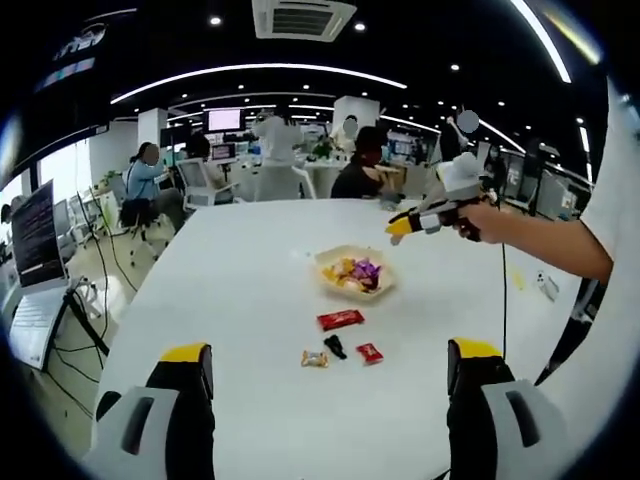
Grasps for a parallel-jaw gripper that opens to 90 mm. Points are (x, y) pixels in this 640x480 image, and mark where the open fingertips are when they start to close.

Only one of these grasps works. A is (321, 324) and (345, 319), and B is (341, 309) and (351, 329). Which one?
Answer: B

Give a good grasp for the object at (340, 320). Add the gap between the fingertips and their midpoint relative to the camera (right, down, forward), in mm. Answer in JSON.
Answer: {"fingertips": [[331, 309], [348, 332]], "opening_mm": 66, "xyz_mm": [26, 142, 384]}

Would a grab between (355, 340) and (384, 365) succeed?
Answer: No

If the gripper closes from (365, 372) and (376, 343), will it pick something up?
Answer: No

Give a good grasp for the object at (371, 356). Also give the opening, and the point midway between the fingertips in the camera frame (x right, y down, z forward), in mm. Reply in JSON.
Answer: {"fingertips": [[356, 358], [381, 349]], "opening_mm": 49, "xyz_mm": [72, 180, 315]}

